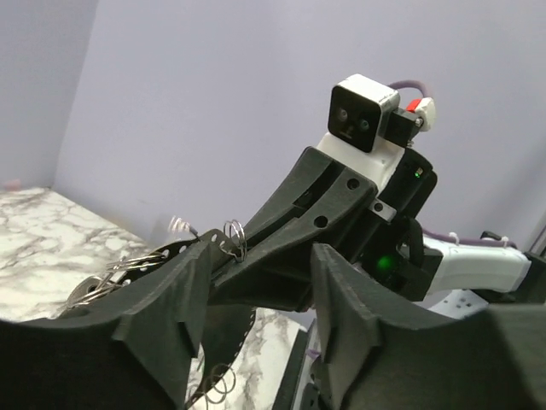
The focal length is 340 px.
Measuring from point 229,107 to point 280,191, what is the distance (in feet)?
1.82

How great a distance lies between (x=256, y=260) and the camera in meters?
0.18

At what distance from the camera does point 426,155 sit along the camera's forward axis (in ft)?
2.11

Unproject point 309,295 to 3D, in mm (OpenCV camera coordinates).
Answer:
(22, 56, 217)

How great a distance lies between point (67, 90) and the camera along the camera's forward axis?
775 millimetres

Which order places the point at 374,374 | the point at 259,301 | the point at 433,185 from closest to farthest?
the point at 374,374 → the point at 259,301 → the point at 433,185

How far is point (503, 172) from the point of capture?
613 millimetres

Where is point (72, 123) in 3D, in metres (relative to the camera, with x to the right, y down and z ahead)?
(-0.500, -0.211, 0.816)

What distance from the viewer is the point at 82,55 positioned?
2.513 ft

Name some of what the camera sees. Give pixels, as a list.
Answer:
- keyring (136, 263)

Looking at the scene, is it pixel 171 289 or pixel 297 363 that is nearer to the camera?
pixel 171 289

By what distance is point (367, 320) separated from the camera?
70mm

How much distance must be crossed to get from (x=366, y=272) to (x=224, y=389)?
0.30 meters

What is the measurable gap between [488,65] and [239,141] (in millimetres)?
488

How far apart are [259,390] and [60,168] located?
0.73 m

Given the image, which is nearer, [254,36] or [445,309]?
[445,309]

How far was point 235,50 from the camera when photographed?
695 mm

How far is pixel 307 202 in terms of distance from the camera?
221mm
